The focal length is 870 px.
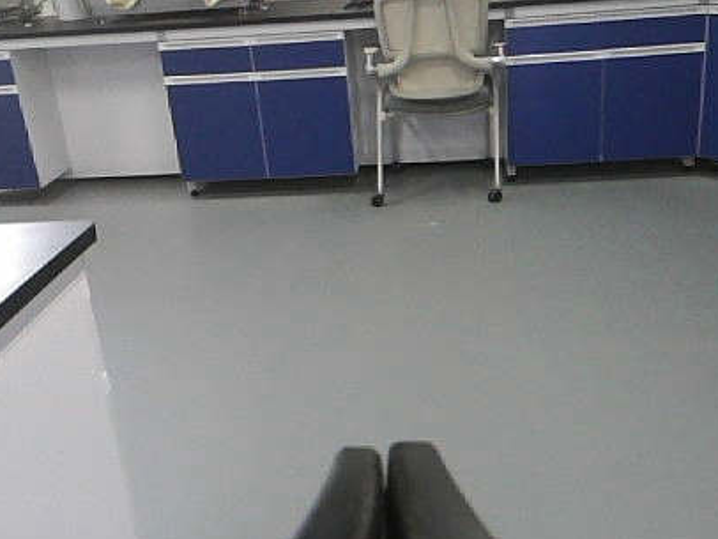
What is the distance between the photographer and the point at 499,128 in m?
3.69

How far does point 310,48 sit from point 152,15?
747 mm

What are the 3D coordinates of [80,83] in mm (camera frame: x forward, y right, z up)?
(4161, -1304, 871)

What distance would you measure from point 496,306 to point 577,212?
899 mm

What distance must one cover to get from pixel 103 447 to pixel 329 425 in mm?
936

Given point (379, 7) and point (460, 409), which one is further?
point (379, 7)

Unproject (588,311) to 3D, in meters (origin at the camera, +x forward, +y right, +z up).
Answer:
(2.572, 0.679, -0.126)

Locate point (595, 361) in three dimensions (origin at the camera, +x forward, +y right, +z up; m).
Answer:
(2.295, 0.625, -0.244)

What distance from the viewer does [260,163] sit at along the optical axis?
3.88 m

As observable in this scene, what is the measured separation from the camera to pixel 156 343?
264.2 centimetres

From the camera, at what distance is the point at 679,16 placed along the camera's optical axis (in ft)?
11.31

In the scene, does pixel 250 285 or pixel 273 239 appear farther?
pixel 273 239

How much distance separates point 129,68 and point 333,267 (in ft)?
5.49

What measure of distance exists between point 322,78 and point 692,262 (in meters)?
1.71

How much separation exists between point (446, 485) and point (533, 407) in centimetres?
208.1

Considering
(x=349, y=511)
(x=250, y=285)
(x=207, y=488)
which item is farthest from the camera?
(x=250, y=285)

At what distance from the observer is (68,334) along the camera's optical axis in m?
1.15

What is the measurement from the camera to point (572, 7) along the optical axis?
3.49 m

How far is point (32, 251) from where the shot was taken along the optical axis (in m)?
1.13

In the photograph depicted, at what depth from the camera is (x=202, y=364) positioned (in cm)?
248.9

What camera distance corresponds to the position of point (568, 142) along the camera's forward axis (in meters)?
3.70

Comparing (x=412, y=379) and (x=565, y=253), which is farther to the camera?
(x=565, y=253)

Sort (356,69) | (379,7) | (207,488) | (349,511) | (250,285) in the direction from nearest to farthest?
(349,511) → (207,488) → (250,285) → (379,7) → (356,69)
